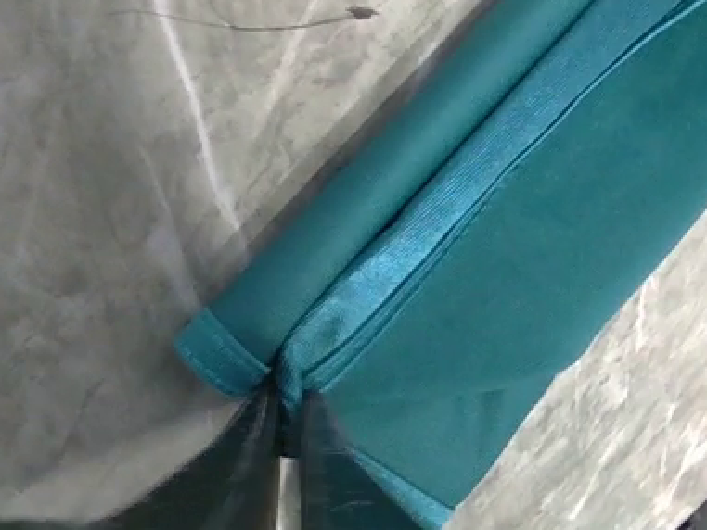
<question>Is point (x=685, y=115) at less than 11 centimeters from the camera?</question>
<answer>No</answer>
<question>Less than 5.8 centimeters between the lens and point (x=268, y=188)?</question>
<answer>No</answer>
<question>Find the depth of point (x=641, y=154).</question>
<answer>The z-distance from the camera to point (x=641, y=154) is 17.1 centimeters.</answer>
